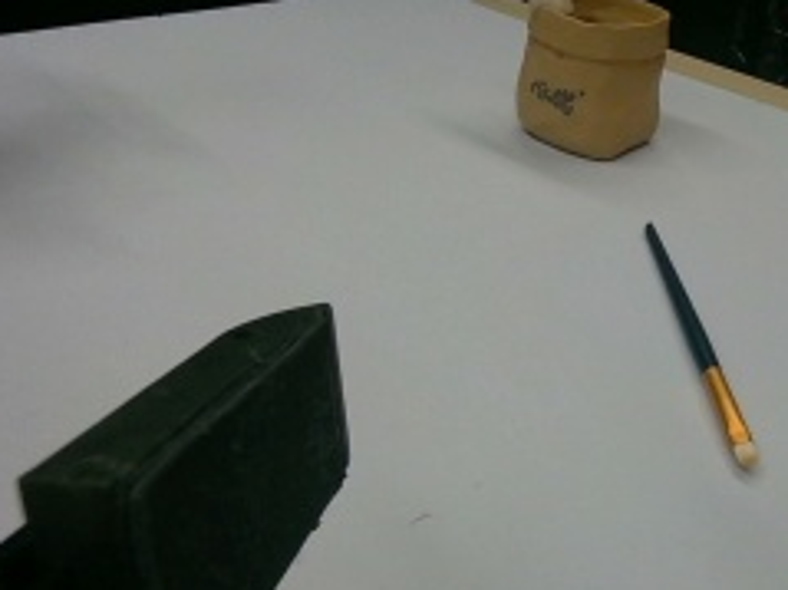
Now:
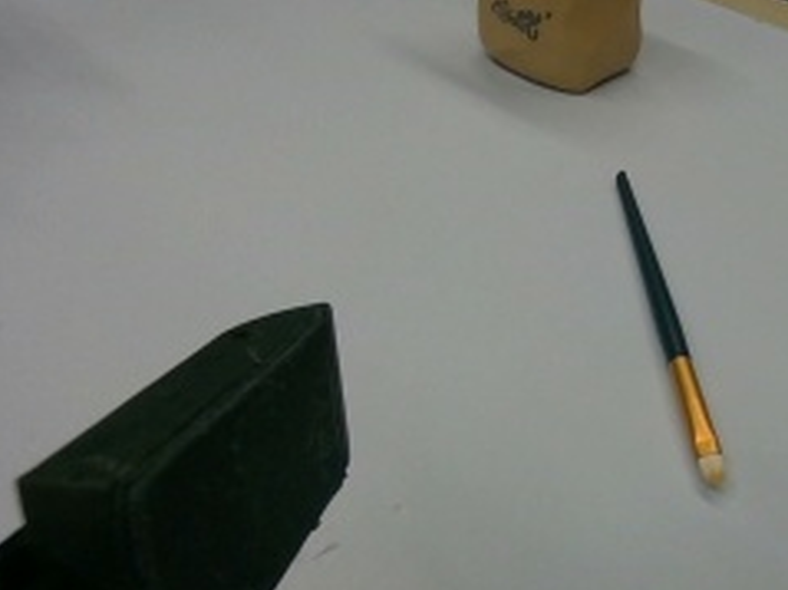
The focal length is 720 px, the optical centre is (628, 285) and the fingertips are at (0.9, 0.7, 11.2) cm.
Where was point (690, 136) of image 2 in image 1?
[707, 195]
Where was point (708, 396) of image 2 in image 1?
[737, 397]
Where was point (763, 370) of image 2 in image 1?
[783, 380]
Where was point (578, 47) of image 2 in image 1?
[607, 121]
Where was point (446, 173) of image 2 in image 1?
[495, 224]
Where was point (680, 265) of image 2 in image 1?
[707, 296]
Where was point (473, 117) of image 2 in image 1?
[514, 179]
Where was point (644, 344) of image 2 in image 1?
[677, 358]
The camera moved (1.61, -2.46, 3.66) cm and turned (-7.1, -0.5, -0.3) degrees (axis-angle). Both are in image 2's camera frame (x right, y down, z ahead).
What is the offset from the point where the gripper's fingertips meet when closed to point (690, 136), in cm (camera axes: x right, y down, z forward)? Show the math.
Match in image 1: (707, 195)
Lens distortion: small
Corrected for the turn = (707, 195) rotated by (7.1, 0.5, 0.3) degrees = (716, 103)
Disparity in y = 103 − 136 = -33 px
Pixels from centre = 103 − 285 = -182 px
Depth = (focal length × move down − pixels from centre × move ahead) / disparity = (720 × (-2.46) − (-182) × 3.66) / (-33) = (-1771.2 − (-666.12)) / (-33) = -1105.08 / (-33) = 33.5 cm
Right of the camera = (x − centre x) × depth / focal length = (690 − 628) × 33.5 / 720 = 2.9 cm
Down from the camera = (y − centre y) × depth / focal length = (136 − 285) × 33.5 / 720 = -6.9 cm
Offset = (right, down, depth) − fingertips = (2.9, -6.9, 33.5) − (0.9, 0.7, 11.2) = (2.0, -7.6, 22.3) cm
Would the fingertips close on that exact spot? no
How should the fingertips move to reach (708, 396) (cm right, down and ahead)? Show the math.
Match in image 1: (737, 397)
Lens distortion: small
Corrected for the turn = (737, 397) rotated by (7.1, 0.5, 0.3) degrees = (742, 308)
Disparity in y = 308 − 396 = -88 px
Pixels from centre = 308 − 285 = 23 px
Depth = (focal length × move down − pixels from centre × move ahead) / disparity = (720 × (-2.46) − 23 × 3.66) / (-88) = (-1771.2 − 84.18) / (-88) = -1855.38 / (-88) = 21.1 cm
Right of the camera = (x − centre x) × depth / focal length = (708 − 628) × 21.1 / 720 = 2.3 cm
Down from the camera = (y − centre y) × depth / focal length = (396 − 285) × 21.1 / 720 = 3.3 cm
Offset = (right, down, depth) − fingertips = (2.3, 3.3, 21.1) − (0.9, 0.7, 11.2) = (1.4, 2.6, 9.9) cm
Would the fingertips close on that exact spot? no
